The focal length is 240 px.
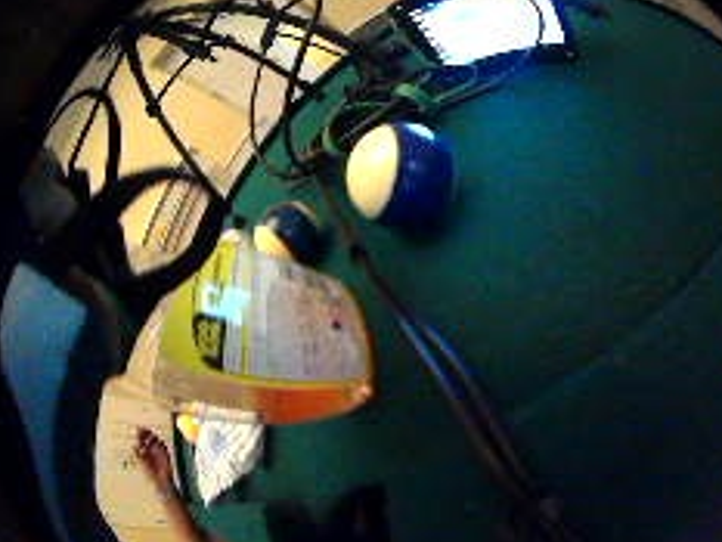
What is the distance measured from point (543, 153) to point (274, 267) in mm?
157

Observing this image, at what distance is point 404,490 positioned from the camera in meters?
0.082

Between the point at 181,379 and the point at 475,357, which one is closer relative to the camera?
the point at 181,379

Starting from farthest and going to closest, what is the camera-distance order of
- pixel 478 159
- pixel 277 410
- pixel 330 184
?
pixel 330 184, pixel 478 159, pixel 277 410

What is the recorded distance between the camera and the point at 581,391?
55 millimetres

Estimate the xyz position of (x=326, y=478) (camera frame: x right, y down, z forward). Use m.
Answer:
(-0.025, 0.135, 0.116)

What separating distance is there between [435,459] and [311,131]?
54.2 cm

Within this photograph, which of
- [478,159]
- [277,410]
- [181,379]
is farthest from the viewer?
[478,159]

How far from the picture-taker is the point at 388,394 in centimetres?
11.4

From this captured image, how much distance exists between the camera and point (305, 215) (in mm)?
194

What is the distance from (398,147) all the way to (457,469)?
148 mm

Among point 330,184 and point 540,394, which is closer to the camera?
point 540,394

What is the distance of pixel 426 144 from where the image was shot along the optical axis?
10.4 centimetres

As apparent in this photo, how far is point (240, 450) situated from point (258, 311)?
18.1 cm

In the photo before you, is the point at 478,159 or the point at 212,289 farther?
the point at 478,159

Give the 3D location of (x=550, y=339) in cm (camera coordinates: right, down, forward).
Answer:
(7.4, 2.4, 7.2)

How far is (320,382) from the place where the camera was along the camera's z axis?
3.69 inches

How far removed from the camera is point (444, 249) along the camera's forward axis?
0.124m

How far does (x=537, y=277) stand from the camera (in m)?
0.085

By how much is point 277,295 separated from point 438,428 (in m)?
0.097

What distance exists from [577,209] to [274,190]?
440 mm

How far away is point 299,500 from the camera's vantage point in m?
0.122

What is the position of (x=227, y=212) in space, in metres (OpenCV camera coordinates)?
(-0.319, -0.150, 0.521)
